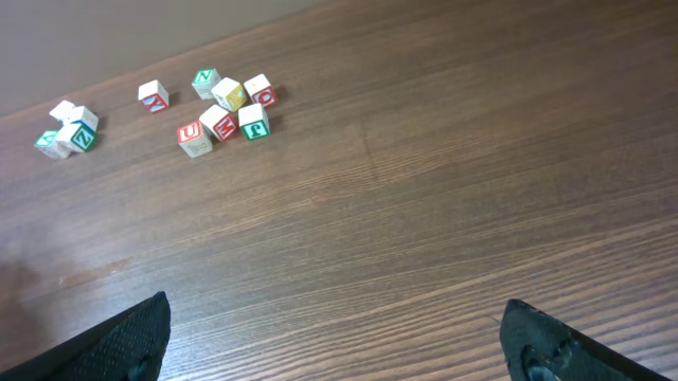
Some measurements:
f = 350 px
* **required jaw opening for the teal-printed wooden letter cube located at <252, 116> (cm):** 3.4
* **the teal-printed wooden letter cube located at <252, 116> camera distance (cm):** 42.0
